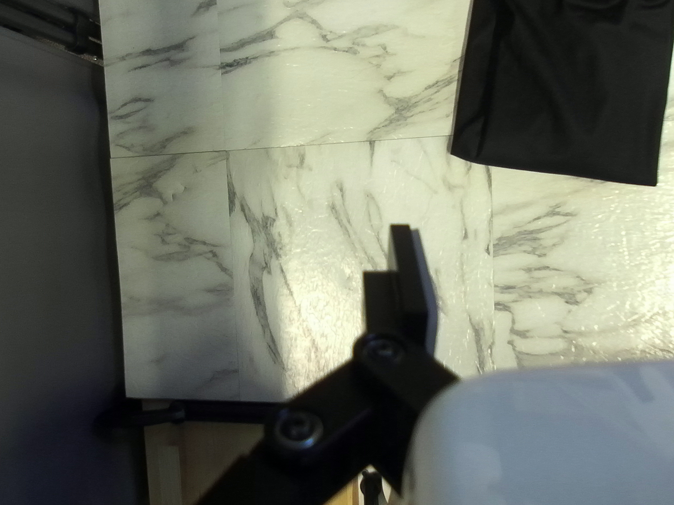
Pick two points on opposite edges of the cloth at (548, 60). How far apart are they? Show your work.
True span ≈ 20.3 cm
Opposite edges: (465, 49), (668, 76)
Apparent span = sqrt((668 - 465)^2 + (76 - 49)^2) = 205 px
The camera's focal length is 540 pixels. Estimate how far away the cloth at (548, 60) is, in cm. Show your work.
Distance = focal length * true span / apparent span = 540 * 20.3 / 205 = 53.5 cm
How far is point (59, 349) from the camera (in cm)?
61.3
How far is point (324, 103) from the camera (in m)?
0.618
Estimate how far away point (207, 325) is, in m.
0.670
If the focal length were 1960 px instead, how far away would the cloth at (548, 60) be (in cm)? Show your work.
Distance = focal length * true span / apparent span = 1960 * 20.3 / 205 = 194.1 cm
